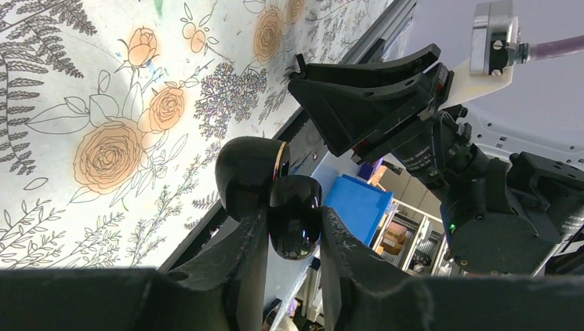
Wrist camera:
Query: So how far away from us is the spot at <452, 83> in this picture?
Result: Around 25 cm.
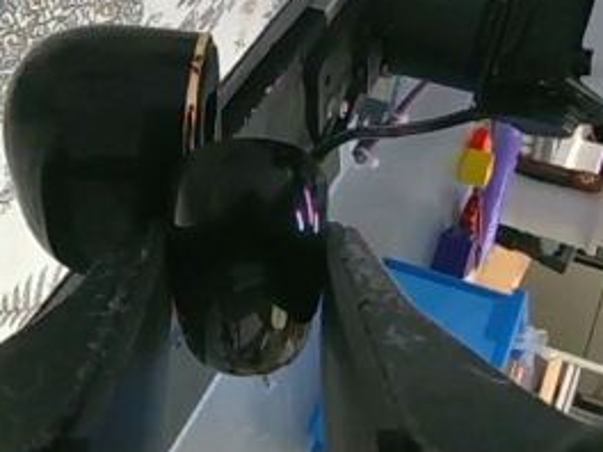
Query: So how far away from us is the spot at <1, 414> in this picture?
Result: Around 8 cm.
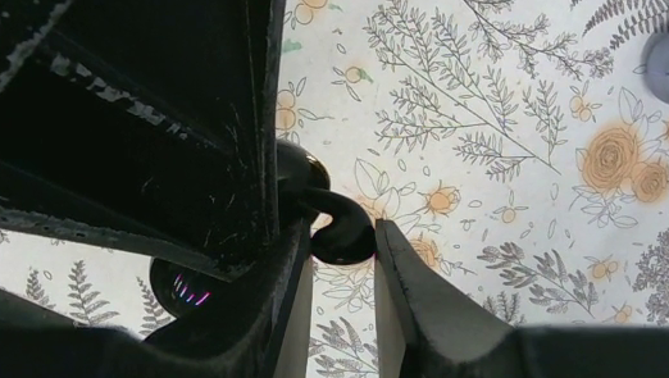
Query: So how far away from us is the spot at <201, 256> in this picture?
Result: Around 12 cm.
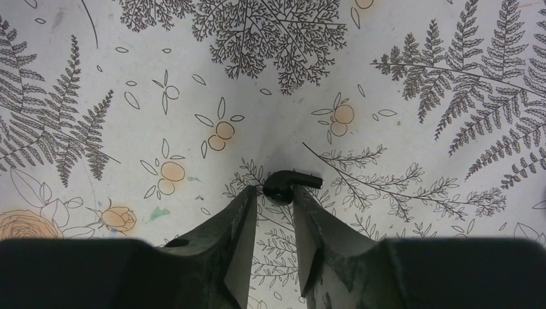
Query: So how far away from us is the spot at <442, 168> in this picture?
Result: Around 15 cm.
